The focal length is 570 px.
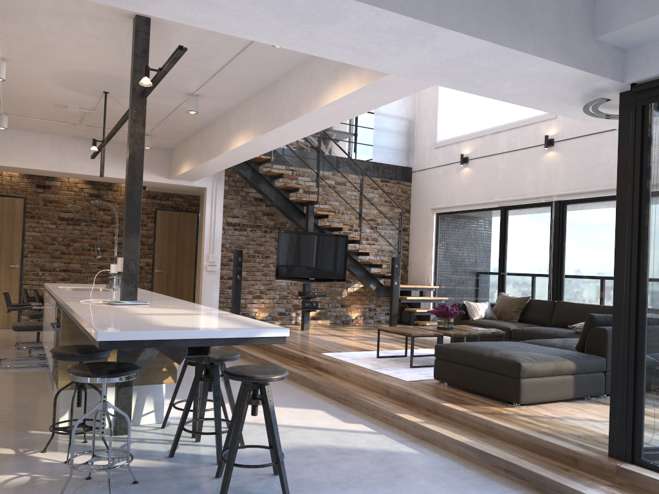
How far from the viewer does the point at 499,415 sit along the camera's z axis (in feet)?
13.2

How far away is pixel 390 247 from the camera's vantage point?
9.41 m

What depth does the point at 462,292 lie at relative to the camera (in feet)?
31.4

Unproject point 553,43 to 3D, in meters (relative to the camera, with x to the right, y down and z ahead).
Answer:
(1.10, -1.05, 2.81)

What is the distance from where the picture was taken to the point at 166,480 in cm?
311

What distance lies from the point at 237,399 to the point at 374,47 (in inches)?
76.9

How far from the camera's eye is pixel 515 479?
3.30 metres

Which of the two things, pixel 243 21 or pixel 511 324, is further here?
pixel 511 324

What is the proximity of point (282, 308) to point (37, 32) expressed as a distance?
599cm

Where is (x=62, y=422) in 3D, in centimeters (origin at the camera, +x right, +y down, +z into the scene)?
(-167, 104, 357)

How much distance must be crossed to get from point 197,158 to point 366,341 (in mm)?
3310

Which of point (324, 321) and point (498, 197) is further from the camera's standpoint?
point (324, 321)

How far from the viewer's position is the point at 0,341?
25.4 ft

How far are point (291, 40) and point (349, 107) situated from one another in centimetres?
173

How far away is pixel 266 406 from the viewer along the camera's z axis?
3.00 metres

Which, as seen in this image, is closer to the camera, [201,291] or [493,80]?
[493,80]

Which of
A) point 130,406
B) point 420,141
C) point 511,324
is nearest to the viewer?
point 130,406

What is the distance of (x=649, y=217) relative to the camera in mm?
3093

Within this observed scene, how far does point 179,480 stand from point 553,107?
313 centimetres

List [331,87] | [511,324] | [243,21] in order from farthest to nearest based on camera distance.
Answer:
[511,324] > [331,87] > [243,21]

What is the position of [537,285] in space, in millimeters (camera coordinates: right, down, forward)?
(2995, 426, 8235)

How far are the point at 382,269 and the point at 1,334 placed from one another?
624 cm

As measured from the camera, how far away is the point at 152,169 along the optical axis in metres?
8.49
